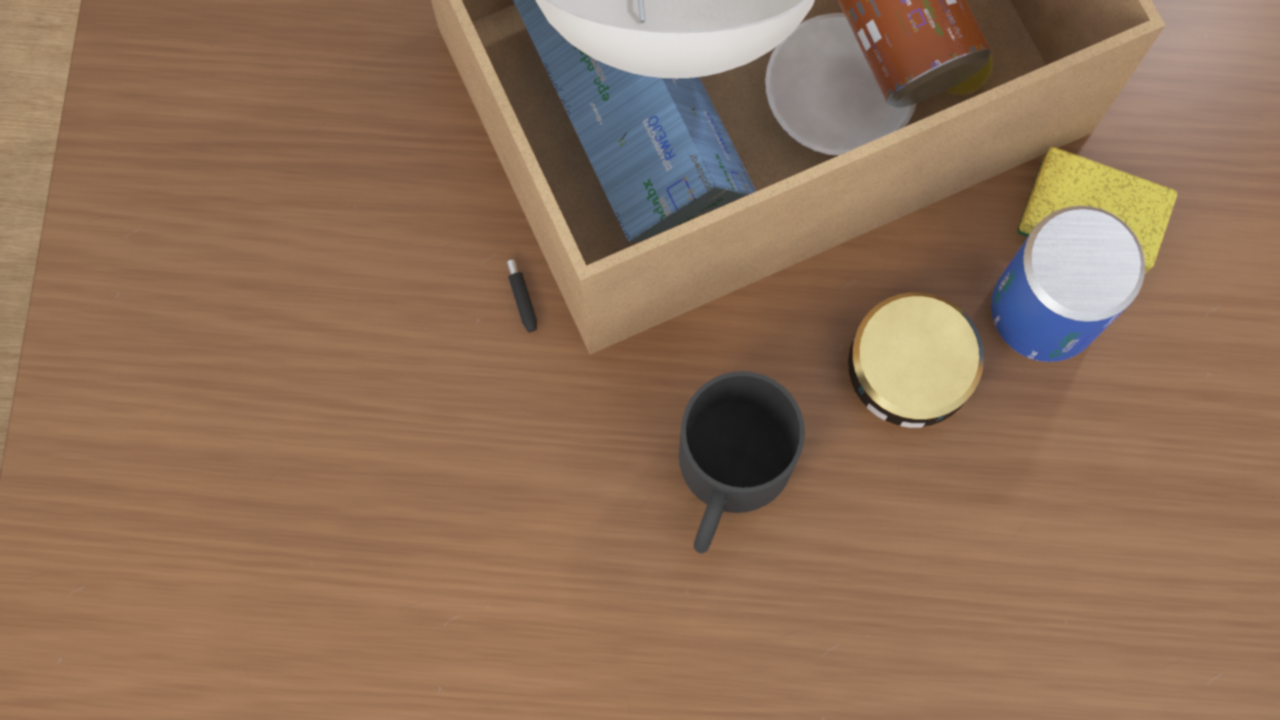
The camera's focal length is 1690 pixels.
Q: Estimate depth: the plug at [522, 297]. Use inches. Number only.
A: 44.5
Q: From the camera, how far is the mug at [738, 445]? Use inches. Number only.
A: 43.8
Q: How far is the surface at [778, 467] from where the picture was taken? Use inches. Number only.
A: 43.6
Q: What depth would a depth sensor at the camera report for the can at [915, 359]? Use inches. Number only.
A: 43.1
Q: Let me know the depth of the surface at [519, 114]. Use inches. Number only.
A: 46.1
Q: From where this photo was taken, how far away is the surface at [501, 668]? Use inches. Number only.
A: 42.6
